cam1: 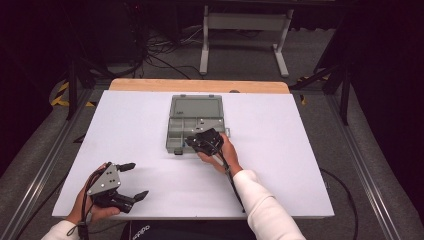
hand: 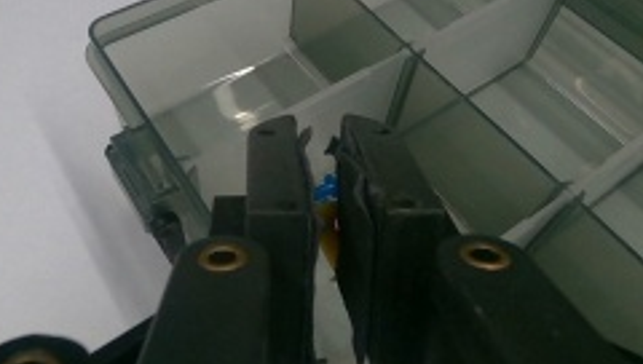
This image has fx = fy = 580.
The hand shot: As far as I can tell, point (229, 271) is 7cm from the camera.
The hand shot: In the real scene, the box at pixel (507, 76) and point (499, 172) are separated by 7cm, point to point.
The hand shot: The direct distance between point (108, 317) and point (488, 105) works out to 13cm.
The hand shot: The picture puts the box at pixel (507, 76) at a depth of 19cm.
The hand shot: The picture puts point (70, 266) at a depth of 15cm.
